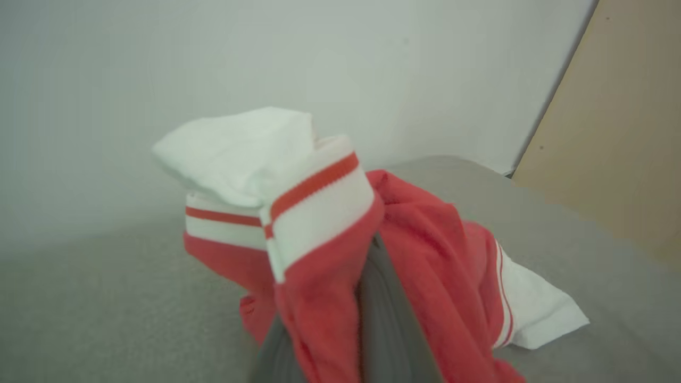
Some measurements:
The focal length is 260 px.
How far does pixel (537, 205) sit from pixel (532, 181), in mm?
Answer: Approximately 845mm
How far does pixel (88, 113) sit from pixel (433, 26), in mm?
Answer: Approximately 613mm
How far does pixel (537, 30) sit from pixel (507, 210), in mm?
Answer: Approximately 702mm
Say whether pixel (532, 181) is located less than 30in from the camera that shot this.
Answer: Nope
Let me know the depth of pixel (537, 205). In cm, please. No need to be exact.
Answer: Approximately 42cm
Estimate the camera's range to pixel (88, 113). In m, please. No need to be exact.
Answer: Approximately 0.31m
